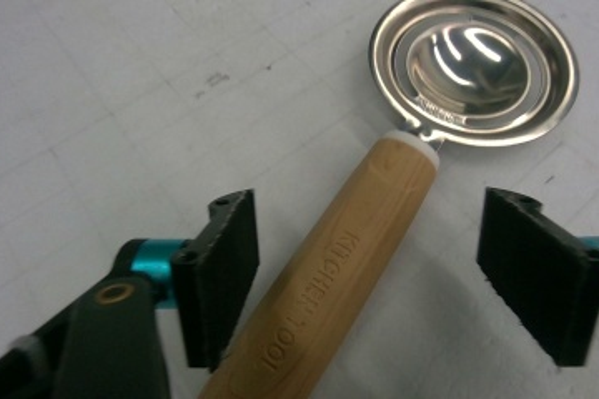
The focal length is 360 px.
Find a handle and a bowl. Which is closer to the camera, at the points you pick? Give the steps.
Handle: pixel (345, 275), depth ≈ 9.1 cm
Bowl: pixel (473, 70), depth ≈ 13.3 cm
Depths: 9.1 < 13.3
Closer to the camera: handle
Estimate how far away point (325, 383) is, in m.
0.096
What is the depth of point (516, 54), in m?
0.135
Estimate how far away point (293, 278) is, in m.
0.091
